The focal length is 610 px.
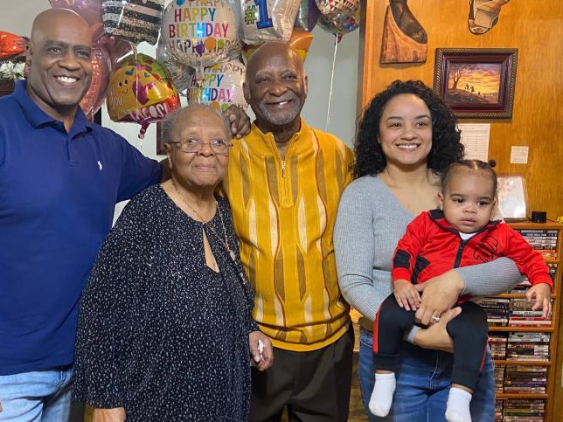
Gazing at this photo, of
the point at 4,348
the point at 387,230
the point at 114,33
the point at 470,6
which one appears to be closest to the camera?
the point at 4,348

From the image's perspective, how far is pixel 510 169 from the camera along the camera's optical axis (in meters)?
3.03

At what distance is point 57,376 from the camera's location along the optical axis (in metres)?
1.45

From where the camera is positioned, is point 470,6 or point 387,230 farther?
point 470,6

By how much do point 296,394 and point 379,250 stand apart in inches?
19.6

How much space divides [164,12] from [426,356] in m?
1.44

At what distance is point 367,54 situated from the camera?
9.42 ft

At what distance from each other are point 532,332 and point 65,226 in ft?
7.60

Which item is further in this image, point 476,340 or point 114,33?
point 114,33

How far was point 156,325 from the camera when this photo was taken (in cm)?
137

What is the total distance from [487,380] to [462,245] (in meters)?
0.34

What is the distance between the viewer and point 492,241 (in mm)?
1525

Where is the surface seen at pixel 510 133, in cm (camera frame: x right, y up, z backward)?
(109, 37, -302)

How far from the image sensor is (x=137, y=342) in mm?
1369

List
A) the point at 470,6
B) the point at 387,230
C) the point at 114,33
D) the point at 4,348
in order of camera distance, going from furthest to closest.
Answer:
the point at 470,6 > the point at 114,33 > the point at 387,230 > the point at 4,348

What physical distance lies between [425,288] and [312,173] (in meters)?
0.47

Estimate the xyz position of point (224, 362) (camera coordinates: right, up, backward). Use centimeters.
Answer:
(-14, -37, -145)

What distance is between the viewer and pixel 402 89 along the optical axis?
168 cm

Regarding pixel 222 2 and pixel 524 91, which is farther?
pixel 524 91

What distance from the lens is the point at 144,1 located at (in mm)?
1999

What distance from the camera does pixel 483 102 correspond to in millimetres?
2967

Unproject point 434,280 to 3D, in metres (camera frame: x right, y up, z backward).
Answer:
(0.36, -0.17, -1.48)

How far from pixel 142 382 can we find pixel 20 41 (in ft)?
9.66
